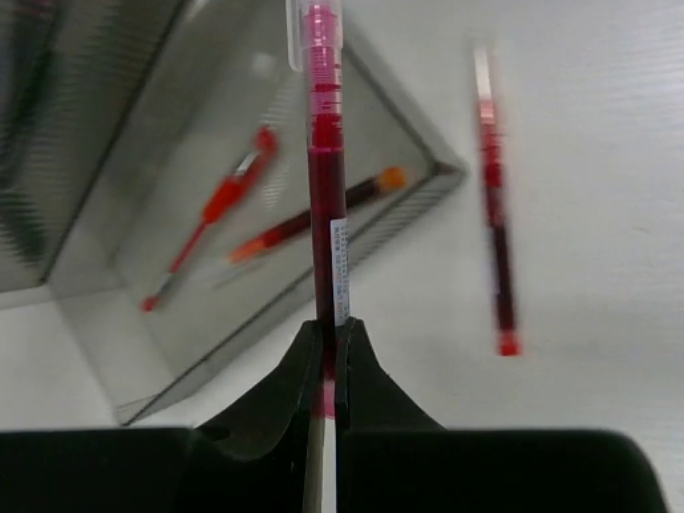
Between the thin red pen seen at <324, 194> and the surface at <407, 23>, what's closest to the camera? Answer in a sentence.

Between the surface at <407, 23> and the thin red pen seen at <324, 194>, the nearer to the camera turns out to be the thin red pen seen at <324, 194>.

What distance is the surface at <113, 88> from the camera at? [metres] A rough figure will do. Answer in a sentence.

From the viewpoint of this photo, the surface at <113, 88> is 0.25 m away.

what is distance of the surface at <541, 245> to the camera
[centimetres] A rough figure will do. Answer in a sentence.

The estimated depth of the surface at <541, 245> from the camera is 23 cm.

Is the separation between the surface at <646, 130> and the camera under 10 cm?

no

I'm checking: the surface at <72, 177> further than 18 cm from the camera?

yes

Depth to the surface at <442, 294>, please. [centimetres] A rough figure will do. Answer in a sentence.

The camera sees the surface at <442, 294> at a depth of 25 cm.

